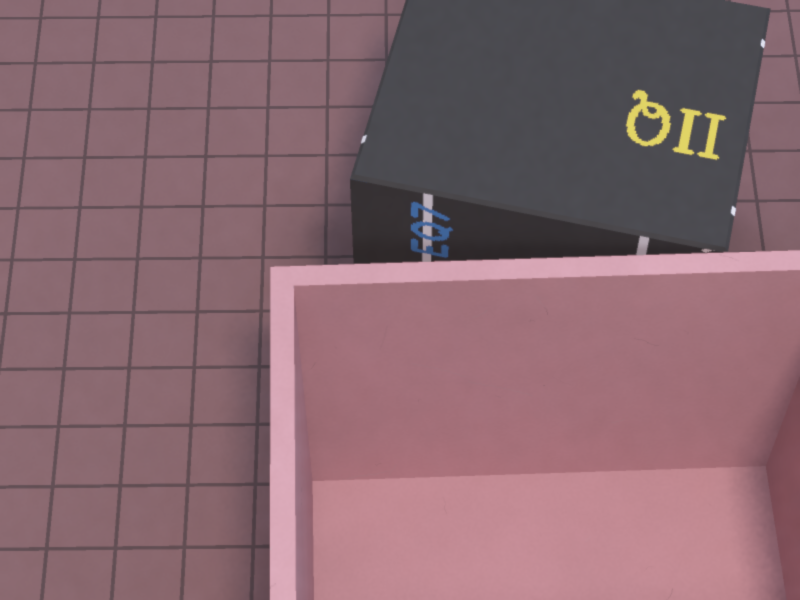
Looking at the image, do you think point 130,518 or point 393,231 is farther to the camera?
point 130,518

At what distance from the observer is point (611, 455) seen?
0.424 m

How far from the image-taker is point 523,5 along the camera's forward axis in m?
0.403

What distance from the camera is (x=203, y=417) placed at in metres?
0.442

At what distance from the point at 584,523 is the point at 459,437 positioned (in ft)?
0.122

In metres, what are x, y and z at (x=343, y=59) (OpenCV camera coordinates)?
(-0.015, -0.065, 0.499)

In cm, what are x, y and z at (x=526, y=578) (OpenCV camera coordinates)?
(2.9, 6.3, 41.7)

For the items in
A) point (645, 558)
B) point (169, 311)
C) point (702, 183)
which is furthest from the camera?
point (169, 311)

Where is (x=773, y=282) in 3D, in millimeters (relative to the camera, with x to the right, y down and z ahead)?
(74, -3, 361)

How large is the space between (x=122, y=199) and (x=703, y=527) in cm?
17.0

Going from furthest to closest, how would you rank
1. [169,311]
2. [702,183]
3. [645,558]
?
1. [169,311]
2. [645,558]
3. [702,183]

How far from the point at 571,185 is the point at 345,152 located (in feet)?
0.385

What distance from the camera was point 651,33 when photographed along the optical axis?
1.308 ft

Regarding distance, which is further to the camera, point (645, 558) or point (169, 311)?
point (169, 311)

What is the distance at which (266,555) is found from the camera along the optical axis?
423 millimetres

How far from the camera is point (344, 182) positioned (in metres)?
0.478

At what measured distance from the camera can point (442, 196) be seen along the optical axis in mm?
377

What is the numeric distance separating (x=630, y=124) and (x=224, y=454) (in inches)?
5.01

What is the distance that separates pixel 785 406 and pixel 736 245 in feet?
0.236

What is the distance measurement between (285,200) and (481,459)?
3.73 inches

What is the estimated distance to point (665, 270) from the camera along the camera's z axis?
35.8 cm

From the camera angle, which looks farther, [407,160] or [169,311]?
[169,311]

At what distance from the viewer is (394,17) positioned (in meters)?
0.507
